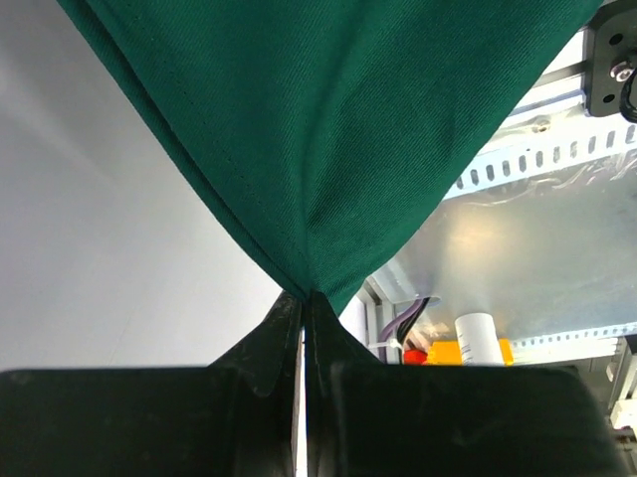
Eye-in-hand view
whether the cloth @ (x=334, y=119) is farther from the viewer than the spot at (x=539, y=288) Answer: nope
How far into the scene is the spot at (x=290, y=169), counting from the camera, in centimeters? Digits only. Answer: 13.8
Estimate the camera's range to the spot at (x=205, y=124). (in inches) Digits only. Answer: 5.0
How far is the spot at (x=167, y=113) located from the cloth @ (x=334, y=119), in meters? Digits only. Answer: 0.058
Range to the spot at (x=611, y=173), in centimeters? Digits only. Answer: 32.0
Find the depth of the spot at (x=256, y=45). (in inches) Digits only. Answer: 5.3
